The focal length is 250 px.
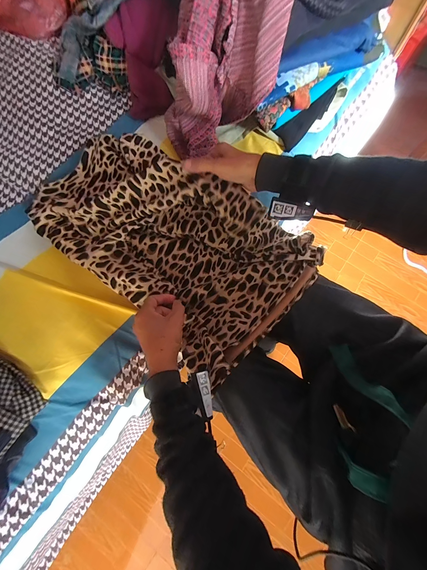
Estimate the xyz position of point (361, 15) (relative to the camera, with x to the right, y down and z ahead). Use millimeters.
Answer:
(272, -496, 451)

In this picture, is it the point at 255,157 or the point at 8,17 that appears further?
the point at 8,17

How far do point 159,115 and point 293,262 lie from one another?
477 mm

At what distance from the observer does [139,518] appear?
814 millimetres

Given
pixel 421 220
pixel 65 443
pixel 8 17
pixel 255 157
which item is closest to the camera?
pixel 421 220

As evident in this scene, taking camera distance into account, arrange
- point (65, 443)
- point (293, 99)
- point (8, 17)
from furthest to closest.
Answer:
point (8, 17), point (293, 99), point (65, 443)

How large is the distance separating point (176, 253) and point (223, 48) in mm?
357

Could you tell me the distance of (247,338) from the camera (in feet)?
1.42

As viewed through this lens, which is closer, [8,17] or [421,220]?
[421,220]

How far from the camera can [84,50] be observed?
59.0 cm

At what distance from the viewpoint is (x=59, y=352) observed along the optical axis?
1.435 ft

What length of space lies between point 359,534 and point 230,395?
236 millimetres

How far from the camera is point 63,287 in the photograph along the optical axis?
471 mm

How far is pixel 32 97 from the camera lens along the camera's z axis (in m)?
0.60

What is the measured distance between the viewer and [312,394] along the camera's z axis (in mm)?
441

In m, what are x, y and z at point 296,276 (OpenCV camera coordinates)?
(0.156, -0.016, 0.459)

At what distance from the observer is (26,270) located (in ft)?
1.56

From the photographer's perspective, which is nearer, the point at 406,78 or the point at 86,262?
the point at 86,262

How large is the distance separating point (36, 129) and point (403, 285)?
4.250 ft

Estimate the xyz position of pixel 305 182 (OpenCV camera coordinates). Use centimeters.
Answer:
(13.7, -15.3, 36.7)

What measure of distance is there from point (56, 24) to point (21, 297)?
2.383 feet

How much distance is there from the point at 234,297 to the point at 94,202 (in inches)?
12.76

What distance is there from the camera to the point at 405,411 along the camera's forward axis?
13.54 inches
